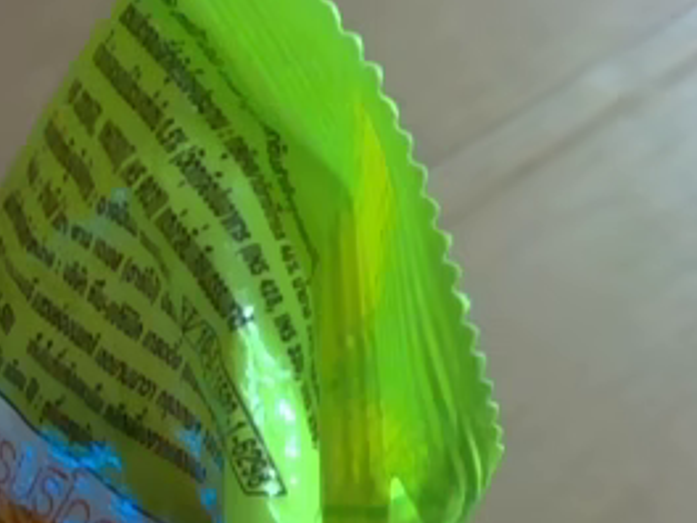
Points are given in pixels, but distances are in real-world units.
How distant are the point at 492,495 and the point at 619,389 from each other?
0.159 feet

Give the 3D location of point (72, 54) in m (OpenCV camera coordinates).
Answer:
(-0.084, -0.062, 0.257)

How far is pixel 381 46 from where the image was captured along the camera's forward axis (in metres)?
0.269

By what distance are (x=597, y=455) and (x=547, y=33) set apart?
0.129m

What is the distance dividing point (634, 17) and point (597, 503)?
150mm

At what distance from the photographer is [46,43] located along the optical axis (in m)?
0.257

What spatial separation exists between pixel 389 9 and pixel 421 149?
0.046 m

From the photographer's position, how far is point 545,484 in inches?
9.62

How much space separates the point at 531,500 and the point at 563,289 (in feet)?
0.204

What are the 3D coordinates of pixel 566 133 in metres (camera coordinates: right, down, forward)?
(0.065, -0.038, 0.269)

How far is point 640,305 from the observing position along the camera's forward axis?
260 millimetres

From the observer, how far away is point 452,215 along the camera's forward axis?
0.259 meters

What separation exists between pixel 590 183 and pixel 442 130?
4.7 centimetres

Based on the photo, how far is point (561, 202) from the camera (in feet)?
0.867

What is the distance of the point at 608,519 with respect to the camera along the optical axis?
244 millimetres

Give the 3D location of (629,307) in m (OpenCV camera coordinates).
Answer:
(0.082, 0.014, 0.259)

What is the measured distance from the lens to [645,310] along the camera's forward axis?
0.260m

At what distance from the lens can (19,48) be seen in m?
0.255
